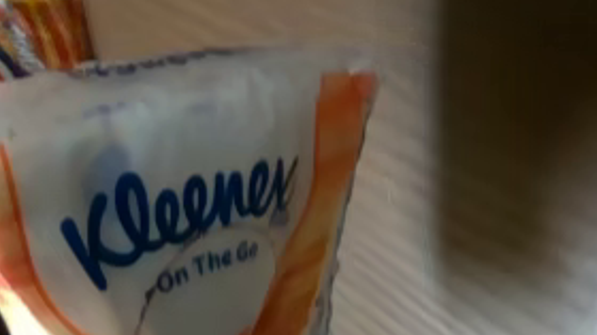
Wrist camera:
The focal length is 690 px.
Okay, the point at [288, 133] versus the point at [463, 195]: which one's closer to the camera? Tell me briefly. Answer: That would be the point at [288, 133].
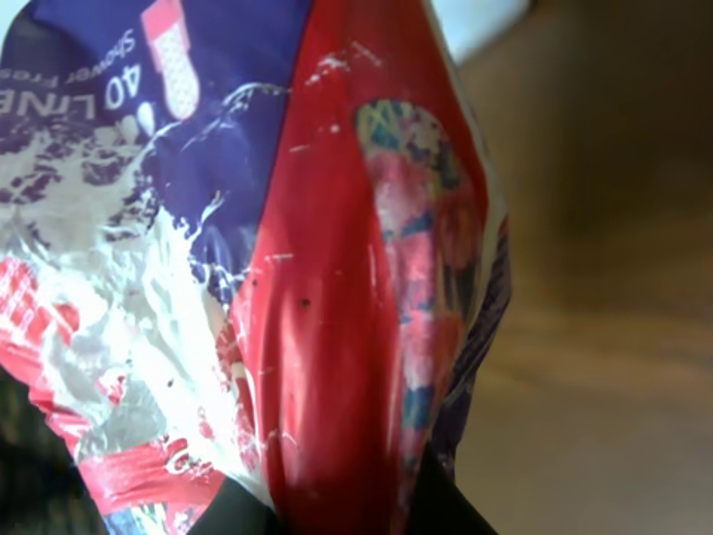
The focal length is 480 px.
Okay, the point at [541, 173] versus the point at [660, 182]: which one's closer to the camera? Tell me briefly. Answer: That would be the point at [660, 182].
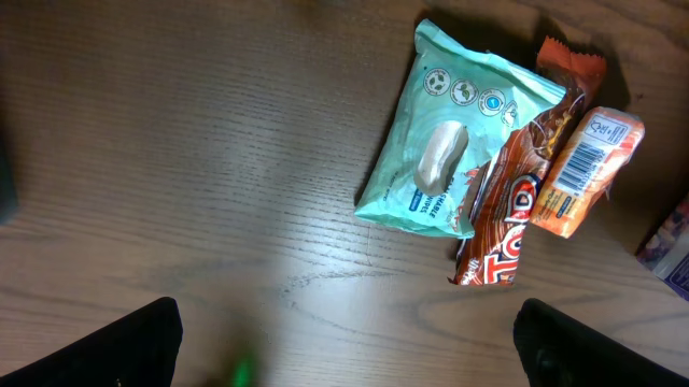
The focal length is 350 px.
Okay, the point at [425, 273] versus the point at [381, 135]: which one's closer to the camera? Tell me briefly. Answer: That would be the point at [381, 135].
